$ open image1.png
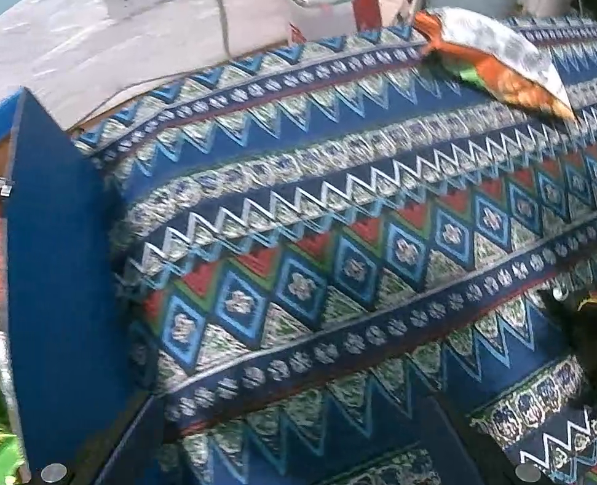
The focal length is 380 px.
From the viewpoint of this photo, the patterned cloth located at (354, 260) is 22.4 centimetres away.
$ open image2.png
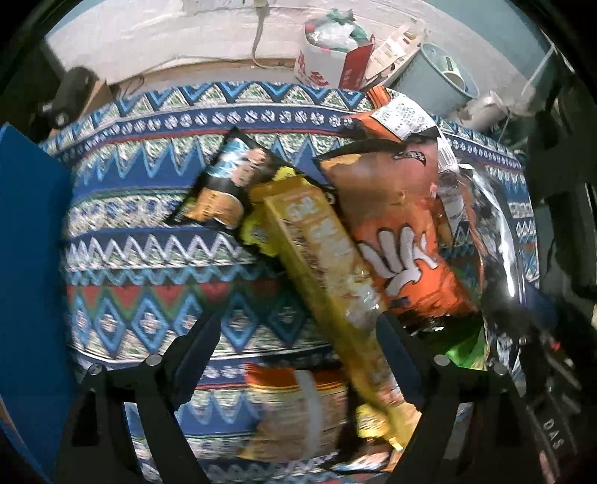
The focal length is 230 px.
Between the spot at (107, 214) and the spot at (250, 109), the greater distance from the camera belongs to the spot at (250, 109).
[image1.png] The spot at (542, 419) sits 16.6 centimetres from the camera.
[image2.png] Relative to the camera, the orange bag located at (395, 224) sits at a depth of 14.3 centimetres.
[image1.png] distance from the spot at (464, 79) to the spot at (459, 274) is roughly 19.3 centimetres
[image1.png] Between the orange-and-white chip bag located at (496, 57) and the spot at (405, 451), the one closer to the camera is the spot at (405, 451).
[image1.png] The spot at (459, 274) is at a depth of 22.2 centimetres.
